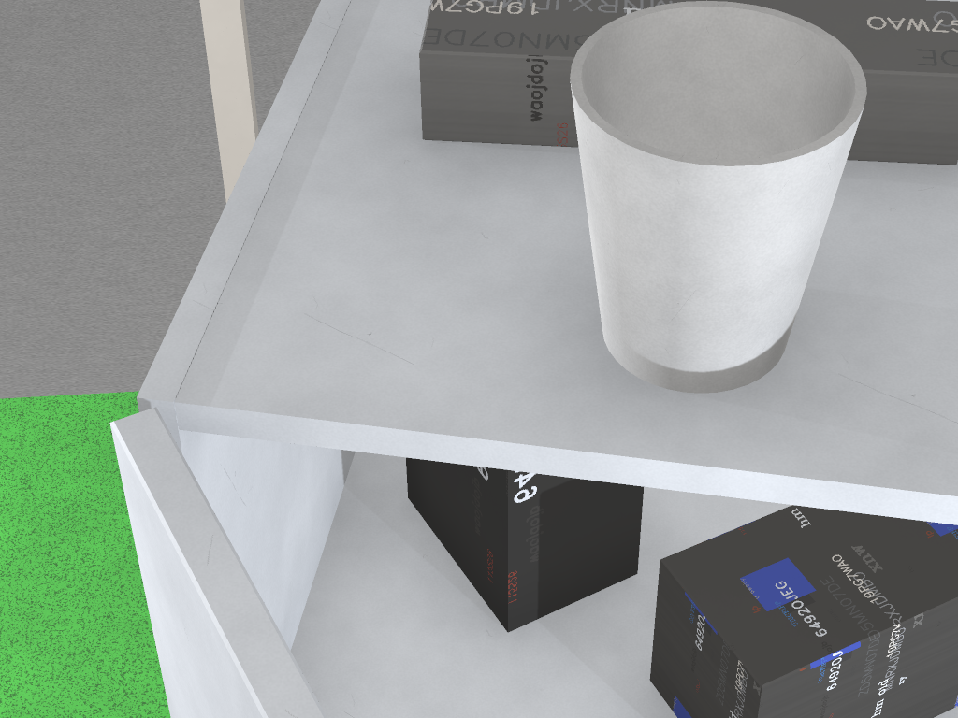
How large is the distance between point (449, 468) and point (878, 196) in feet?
0.68

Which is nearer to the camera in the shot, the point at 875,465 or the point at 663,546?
the point at 875,465

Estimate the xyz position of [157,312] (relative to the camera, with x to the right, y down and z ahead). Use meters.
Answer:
(-0.451, -0.065, 2.552)

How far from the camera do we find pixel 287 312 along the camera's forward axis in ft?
1.82

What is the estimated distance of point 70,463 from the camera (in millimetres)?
1084

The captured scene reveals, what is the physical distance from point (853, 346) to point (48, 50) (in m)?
2.70

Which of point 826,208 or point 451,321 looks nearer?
point 826,208

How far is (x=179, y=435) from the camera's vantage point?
53.4 cm

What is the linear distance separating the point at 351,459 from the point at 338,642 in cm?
9.8

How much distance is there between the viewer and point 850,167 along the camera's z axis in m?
0.60

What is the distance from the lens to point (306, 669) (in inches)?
27.65

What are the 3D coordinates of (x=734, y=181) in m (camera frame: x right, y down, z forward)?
(0.065, -0.045, 0.461)

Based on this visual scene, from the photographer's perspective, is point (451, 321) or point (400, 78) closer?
point (451, 321)

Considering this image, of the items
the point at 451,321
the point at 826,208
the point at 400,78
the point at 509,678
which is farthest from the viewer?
the point at 509,678

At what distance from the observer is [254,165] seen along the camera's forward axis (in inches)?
23.98

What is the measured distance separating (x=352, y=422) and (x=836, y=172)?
0.498 feet

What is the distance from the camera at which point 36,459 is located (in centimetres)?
108.6

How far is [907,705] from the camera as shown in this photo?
2.182 ft

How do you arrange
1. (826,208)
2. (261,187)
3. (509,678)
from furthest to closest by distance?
(509,678), (261,187), (826,208)

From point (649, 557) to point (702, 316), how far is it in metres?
0.26

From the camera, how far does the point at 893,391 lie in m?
0.53

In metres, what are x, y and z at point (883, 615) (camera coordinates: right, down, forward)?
(0.140, 0.089, 0.628)

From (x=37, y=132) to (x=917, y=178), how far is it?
2448mm
